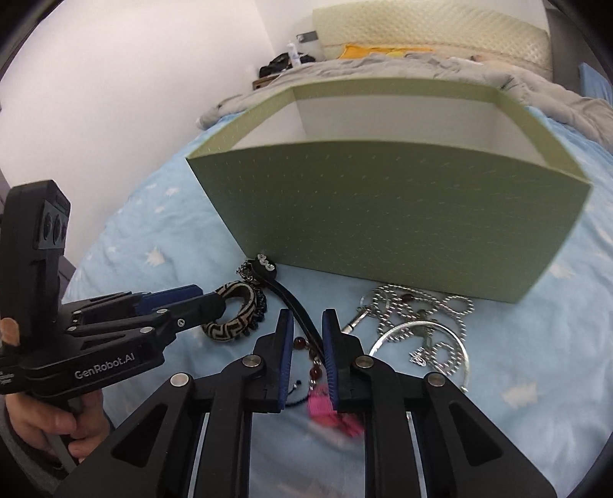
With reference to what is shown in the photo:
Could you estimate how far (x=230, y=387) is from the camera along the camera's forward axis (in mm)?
63

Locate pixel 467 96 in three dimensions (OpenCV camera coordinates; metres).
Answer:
(0.161, -0.156, 0.149)

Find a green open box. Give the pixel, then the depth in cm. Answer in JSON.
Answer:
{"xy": [383, 214], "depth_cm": 11.1}

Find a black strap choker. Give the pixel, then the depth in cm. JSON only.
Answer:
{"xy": [290, 302], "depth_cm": 15.8}

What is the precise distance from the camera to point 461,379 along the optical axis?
102 millimetres

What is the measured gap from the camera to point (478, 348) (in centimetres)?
11.0

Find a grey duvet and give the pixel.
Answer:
[459, 64]

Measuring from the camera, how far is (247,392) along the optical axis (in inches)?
2.56

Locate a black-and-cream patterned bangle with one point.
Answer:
(233, 310)

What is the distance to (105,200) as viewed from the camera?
0.74 meters

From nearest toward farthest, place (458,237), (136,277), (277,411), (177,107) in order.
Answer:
(277,411)
(458,237)
(136,277)
(177,107)

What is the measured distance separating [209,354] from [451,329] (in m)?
0.17

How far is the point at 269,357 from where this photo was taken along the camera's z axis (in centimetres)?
8.0

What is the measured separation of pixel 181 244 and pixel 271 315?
0.537 feet

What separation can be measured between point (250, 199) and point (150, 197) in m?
0.41

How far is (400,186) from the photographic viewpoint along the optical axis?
0.309 ft

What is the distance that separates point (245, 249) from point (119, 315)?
122 millimetres

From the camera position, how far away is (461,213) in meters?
0.09

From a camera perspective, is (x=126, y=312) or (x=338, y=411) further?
(x=126, y=312)

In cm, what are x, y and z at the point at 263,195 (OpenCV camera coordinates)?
(-2.4, -3.6, 13.4)

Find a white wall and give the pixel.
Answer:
(134, 77)

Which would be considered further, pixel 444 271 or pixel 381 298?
pixel 381 298

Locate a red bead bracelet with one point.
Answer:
(315, 372)
